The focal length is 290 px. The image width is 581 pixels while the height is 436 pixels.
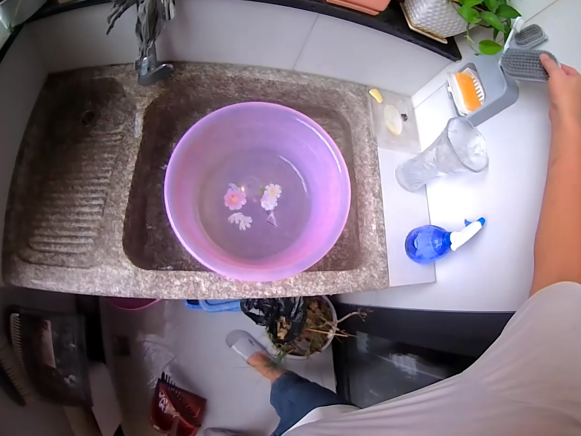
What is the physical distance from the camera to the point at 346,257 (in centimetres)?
77.9

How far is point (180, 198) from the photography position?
570 mm

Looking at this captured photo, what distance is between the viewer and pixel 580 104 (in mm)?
225

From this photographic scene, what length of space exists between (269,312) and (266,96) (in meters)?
0.597

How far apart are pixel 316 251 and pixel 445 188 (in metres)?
0.351

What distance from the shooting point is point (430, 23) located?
464mm

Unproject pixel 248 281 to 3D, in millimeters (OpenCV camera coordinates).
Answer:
(-83, 120, 541)

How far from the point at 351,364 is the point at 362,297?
1.467ft

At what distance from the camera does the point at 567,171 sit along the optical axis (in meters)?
0.235

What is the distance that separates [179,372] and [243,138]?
104.4 centimetres

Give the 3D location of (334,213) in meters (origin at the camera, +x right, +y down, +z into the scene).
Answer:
(0.096, -0.009, 0.624)

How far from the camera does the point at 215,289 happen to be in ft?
1.756

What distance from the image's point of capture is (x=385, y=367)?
120.4cm

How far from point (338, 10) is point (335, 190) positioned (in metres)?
0.400

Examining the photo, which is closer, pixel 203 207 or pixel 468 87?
pixel 468 87

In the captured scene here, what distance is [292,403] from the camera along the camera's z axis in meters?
0.618

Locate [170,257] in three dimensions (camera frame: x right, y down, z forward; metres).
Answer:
(-0.304, 0.094, 0.671)

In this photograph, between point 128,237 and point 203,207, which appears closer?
point 128,237

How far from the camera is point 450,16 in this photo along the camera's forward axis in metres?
0.422

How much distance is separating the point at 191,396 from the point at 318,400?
854mm

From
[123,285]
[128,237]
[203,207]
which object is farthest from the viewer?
[203,207]

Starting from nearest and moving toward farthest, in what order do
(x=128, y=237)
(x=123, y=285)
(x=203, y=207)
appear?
1. (x=123, y=285)
2. (x=128, y=237)
3. (x=203, y=207)
